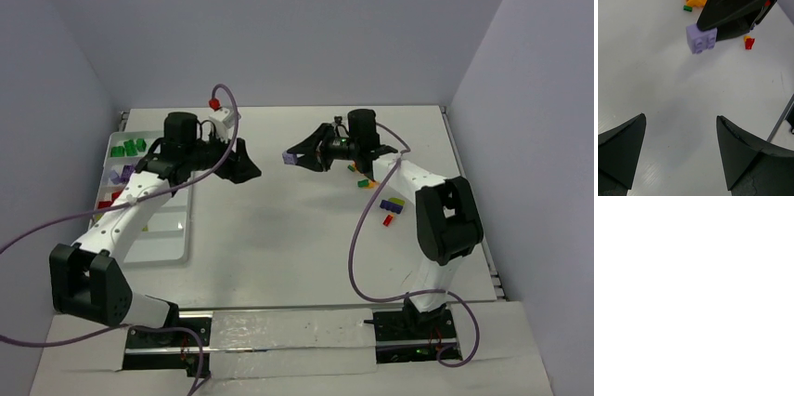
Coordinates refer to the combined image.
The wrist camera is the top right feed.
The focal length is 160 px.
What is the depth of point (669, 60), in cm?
38.7
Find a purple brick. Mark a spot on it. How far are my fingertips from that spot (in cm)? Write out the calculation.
Where the fingertips would meet: at (680, 118), depth ≈ 14.9 cm
Purple brick: at (701, 38), depth ≈ 18.1 cm
Forward = object depth - fingertip depth = 18.1 - 14.9 = 3.2 cm
Right of the fingertips ≈ 2.3 cm
Down from the fingertips ≈ -8.6 cm
Total distance = sqrt(forward^2 + right^2 + down^2) = sqrt(3.2^2 + 2.3^2 + (-8.6)^2) = 9.5 cm
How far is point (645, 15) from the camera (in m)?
0.383
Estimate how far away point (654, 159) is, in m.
0.337
